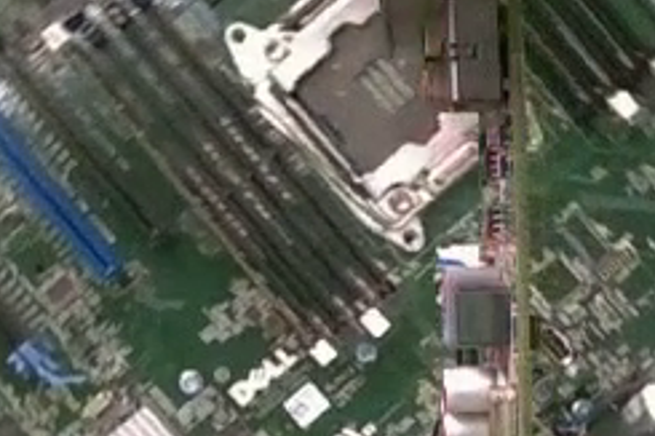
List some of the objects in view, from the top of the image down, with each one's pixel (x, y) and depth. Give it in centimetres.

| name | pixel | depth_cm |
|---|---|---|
| black memory slot | [244, 124] | 36.9 |
| black memory slot | [172, 153] | 37.1 |
| black memory slot | [279, 212] | 37.0 |

